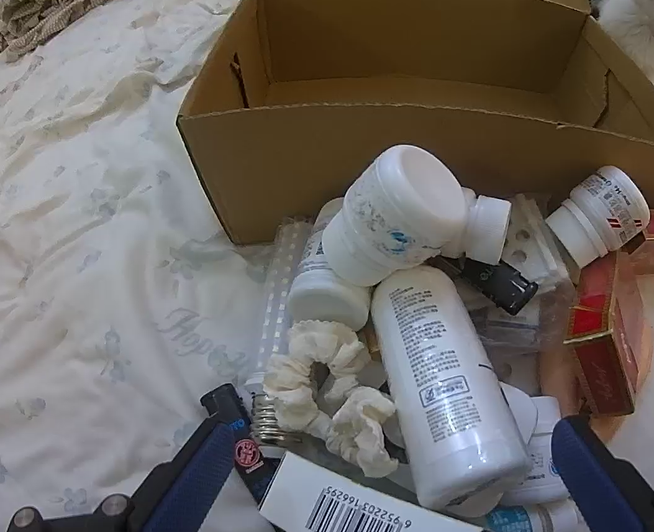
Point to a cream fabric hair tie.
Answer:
(330,391)

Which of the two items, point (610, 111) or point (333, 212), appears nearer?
point (333, 212)

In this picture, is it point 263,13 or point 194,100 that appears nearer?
point 194,100

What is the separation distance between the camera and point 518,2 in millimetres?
230

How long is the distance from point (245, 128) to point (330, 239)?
6.1 cm

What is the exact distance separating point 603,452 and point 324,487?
3.51 inches

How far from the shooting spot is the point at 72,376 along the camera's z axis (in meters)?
0.192

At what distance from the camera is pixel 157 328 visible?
0.666ft

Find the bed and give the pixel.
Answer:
(51, 219)

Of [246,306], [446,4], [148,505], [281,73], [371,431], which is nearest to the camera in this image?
[148,505]

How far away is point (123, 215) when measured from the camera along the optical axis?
248 mm

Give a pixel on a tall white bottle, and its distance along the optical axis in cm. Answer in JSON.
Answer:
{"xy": [446, 386], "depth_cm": 11.5}

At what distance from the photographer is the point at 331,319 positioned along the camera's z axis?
0.517ft

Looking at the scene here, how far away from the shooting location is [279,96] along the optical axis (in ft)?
1.008

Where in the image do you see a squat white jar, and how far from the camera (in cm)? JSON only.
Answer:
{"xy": [392, 219], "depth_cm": 12.1}

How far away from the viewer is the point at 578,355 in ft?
0.460

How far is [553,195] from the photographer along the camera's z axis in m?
0.184

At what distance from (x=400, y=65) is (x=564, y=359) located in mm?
271

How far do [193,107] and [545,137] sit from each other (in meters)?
0.159

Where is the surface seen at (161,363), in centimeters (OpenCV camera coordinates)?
(-9.3, 5.0, 19.3)

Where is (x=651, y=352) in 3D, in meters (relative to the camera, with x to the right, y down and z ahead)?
(0.188, 0.047, 0.161)
